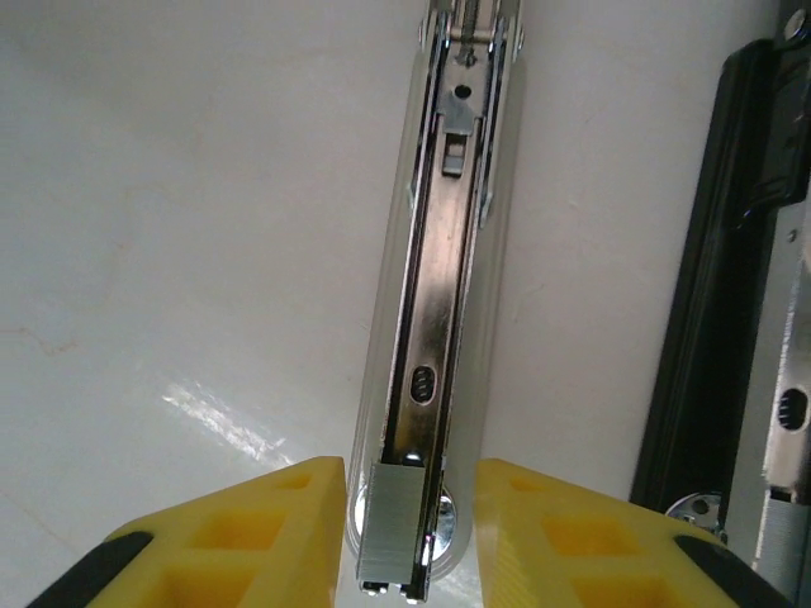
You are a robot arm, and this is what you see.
* **range to the short dull-grey staple strip from gripper tips:** 0.03 metres.
